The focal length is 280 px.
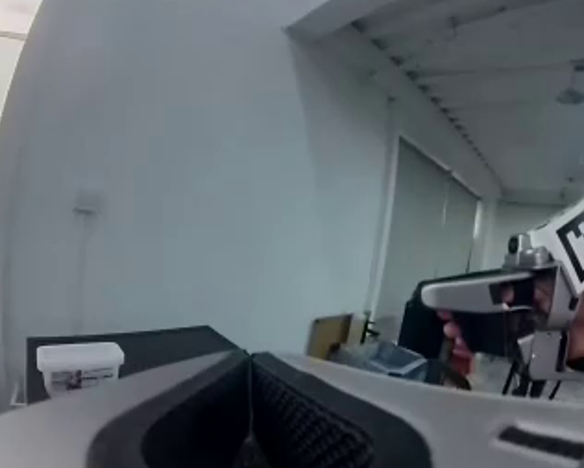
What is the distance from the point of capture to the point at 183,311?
47.82 inches

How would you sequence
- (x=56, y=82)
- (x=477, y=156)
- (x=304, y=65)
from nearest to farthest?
(x=56, y=82), (x=304, y=65), (x=477, y=156)

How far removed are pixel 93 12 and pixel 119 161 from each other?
66.5 centimetres

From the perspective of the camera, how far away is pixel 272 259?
153.1cm

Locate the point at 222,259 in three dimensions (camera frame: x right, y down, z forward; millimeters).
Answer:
(-334, 128, 1324)

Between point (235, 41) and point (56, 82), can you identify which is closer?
point (56, 82)

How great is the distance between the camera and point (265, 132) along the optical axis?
1.41m

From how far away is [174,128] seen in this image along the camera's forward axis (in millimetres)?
1086

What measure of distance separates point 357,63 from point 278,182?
1138mm

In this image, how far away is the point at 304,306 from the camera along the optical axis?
1745mm

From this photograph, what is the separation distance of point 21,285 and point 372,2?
6.515ft

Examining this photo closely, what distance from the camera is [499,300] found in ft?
0.77

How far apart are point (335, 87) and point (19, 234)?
191.0 centimetres

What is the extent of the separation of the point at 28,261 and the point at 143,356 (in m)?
0.61

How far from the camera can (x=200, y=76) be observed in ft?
3.70

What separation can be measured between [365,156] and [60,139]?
1878mm

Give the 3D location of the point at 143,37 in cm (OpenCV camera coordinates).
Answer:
(-61.6, -84.5, 92.5)

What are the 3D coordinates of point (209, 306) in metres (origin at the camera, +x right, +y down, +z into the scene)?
(-0.393, 0.357, 1.303)

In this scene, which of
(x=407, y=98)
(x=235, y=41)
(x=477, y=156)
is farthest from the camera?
(x=477, y=156)

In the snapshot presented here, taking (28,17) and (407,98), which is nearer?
(28,17)

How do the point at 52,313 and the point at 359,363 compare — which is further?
the point at 359,363

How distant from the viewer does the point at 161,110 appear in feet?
3.40

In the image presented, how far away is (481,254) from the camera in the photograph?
5.10m
